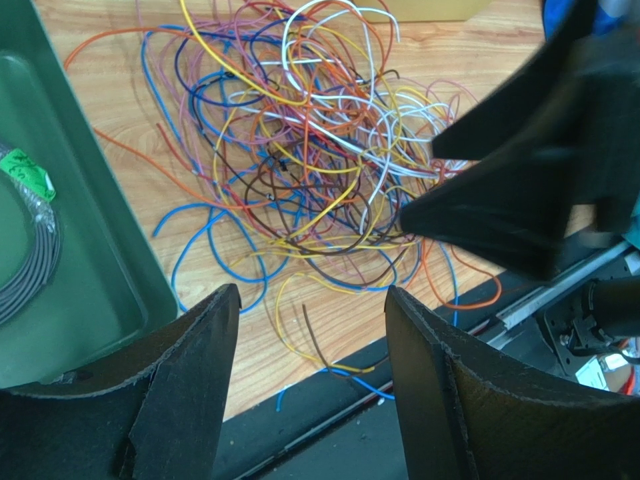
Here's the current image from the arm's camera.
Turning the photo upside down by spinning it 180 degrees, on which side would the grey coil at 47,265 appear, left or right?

Right

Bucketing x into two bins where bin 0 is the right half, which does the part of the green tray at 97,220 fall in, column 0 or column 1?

Column 1

